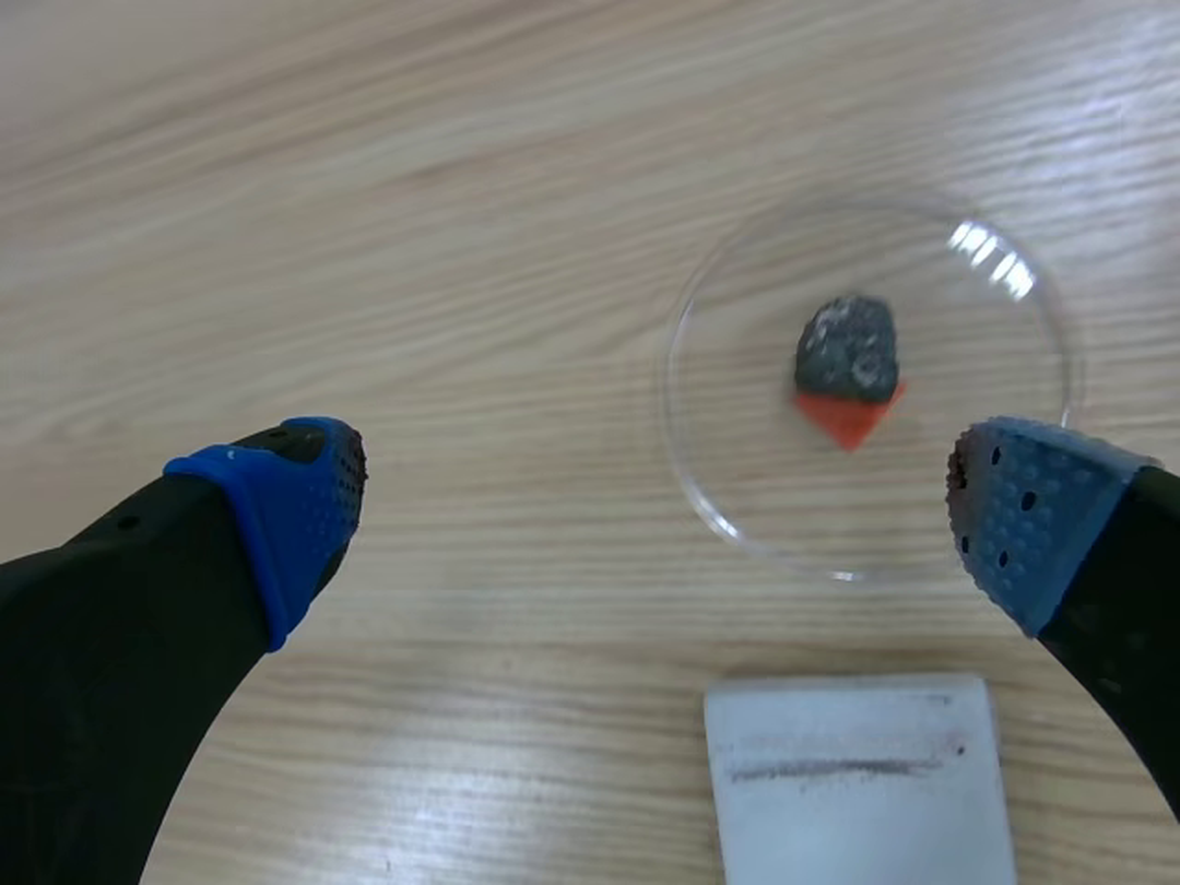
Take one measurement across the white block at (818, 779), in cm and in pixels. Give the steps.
Physical size ≈ 6.2 cm
Edges: (710, 779), (1002, 779)
Size in pixels = 1002 - 710 = 292 px
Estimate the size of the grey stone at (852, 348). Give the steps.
Physical size ≈ 2.0 cm
Edges: (797, 348), (895, 348)
Size in pixels = 895 - 797 = 98 px
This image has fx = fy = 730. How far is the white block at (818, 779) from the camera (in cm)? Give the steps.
Depth = focal length × physical size / size in pixels = 730 × 6.2 / 292 = 15.5 cm
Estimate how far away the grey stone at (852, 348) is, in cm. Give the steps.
Depth = focal length × physical size / size in pixels = 730 × 2.0 / 98 = 14.9 cm
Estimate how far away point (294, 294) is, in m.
0.234
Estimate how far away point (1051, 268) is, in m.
0.159
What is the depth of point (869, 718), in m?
0.157
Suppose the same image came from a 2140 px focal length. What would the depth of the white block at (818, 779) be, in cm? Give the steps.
Depth = focal length × physical size / size in pixels = 2140 × 6.2 / 292 = 45.4 cm
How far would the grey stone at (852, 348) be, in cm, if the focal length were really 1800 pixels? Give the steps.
Depth = focal length × physical size / size in pixels = 1800 × 2.0 / 98 = 36.7 cm
